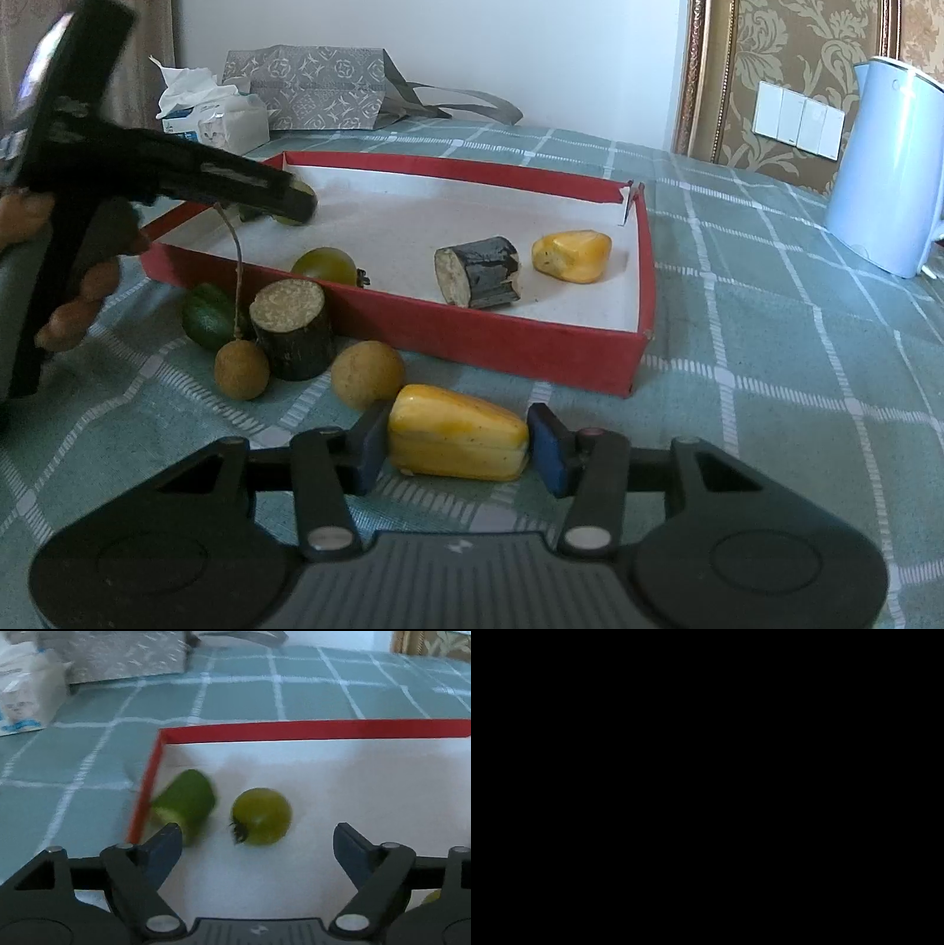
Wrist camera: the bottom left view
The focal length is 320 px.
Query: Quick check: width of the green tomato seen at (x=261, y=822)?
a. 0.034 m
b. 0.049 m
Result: a
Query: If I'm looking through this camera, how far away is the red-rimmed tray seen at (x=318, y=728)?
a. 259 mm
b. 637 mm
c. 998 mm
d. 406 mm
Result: a
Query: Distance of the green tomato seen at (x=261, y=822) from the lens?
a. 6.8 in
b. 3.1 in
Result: a
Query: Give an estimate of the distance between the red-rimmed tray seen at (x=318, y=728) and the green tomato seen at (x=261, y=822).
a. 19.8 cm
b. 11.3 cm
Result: b
